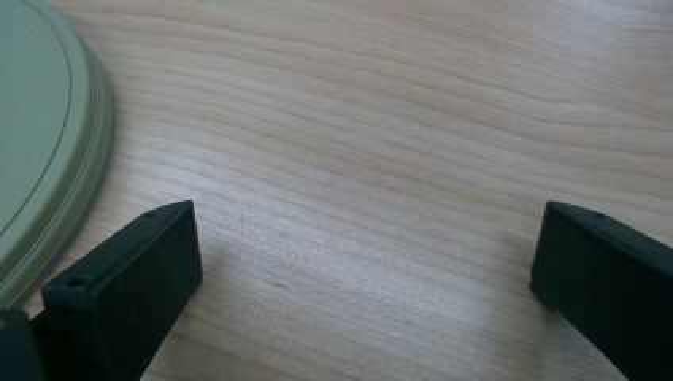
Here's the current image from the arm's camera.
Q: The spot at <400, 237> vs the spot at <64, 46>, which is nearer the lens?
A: spot at <400, 237>
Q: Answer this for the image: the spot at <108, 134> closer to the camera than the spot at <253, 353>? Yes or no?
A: no
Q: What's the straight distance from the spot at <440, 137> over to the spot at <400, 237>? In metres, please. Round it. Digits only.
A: 0.04
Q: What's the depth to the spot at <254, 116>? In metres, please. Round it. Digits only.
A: 0.12
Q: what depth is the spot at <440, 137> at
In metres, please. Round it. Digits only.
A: 0.11
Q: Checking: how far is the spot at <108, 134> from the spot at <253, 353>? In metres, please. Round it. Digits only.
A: 0.08
